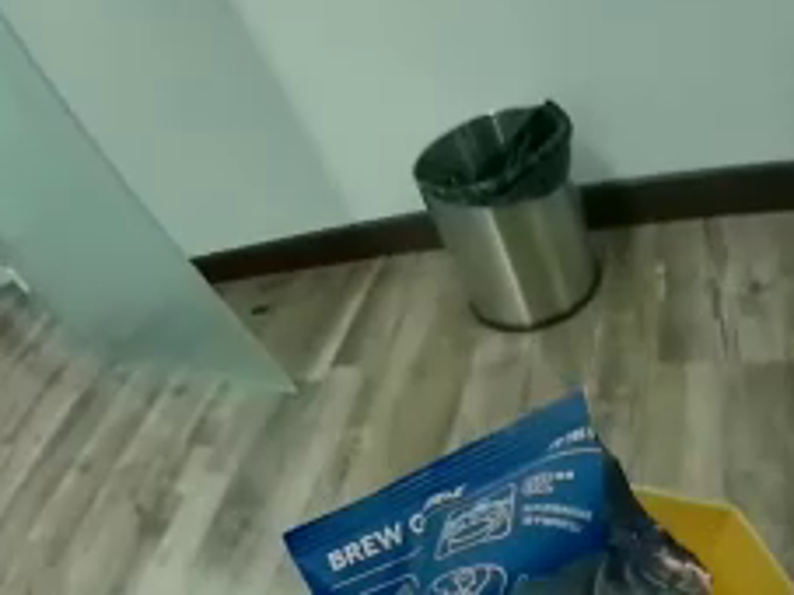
The breadth of the trash can at (508, 148) is about 216mm.
Looking through the camera, the trash can at (508, 148) is about 824mm away.
In real life, the trash can at (508, 148) is about 353mm long.
